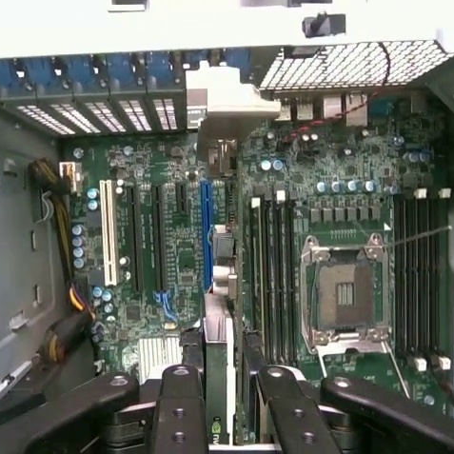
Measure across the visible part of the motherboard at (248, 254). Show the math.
Real size: about 31.6 cm
Opposite edges: (73, 254), (445, 254)
Size in pixels = 445 - 73 = 372 px
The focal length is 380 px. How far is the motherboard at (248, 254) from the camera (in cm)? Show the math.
Depth = focal length * real size / size in pixels = 380 * 31.6 / 372 = 32.3 cm
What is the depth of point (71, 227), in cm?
31.5
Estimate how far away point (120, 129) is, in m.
0.29
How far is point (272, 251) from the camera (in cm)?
31.7
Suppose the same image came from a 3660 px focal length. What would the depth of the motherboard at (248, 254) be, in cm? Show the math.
Depth = focal length * real size / size in pixels = 3660 * 31.6 / 372 = 310.9 cm
